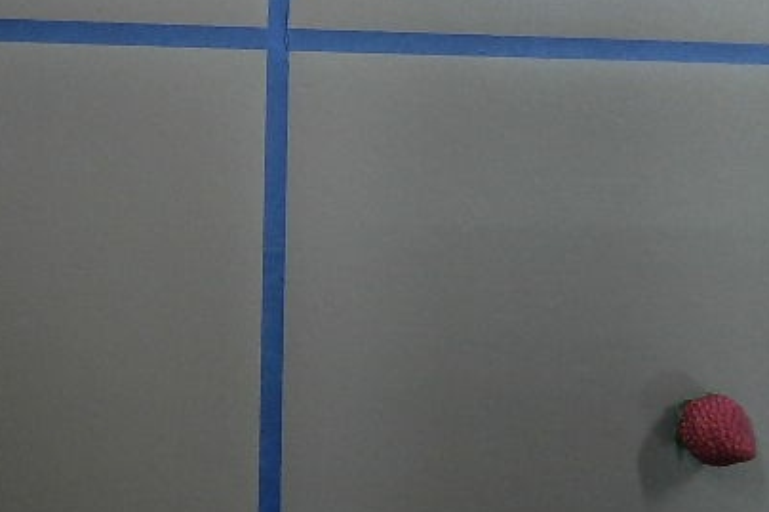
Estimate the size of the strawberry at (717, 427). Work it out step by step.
Real size ≈ 3.0 cm
Endpoints: (717, 394), (717, 465)
Apparent size = 465 − 394 = 71 px
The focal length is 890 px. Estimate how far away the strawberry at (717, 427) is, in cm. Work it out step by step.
Depth = focal length × real size / apparent size = 890 × 3.0 / 71 = 37.6 cm
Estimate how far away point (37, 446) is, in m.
0.38
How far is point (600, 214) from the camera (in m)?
0.41
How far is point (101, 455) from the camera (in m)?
0.38
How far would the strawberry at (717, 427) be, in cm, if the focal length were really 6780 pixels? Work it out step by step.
Depth = focal length × real size / apparent size = 6780 × 3.0 / 71 = 286.5 cm
